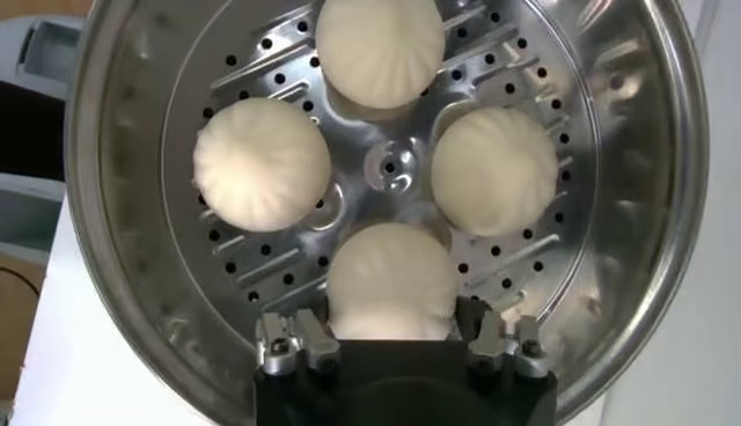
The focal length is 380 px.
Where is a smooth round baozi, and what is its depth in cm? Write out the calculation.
Pixel: (389, 281)
Endpoints: (328, 281), (456, 281)
Apparent size = 456 - 328 = 128 px
Actual size ~ 7.9 cm
Distance from the camera = focal length * actual size / apparent size = 380 * 7.9 / 128 = 23.5 cm
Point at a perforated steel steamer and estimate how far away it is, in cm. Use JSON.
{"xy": [625, 174], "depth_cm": 21.7}
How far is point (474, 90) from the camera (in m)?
0.245
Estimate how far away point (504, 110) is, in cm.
22.2
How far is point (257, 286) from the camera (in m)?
0.244
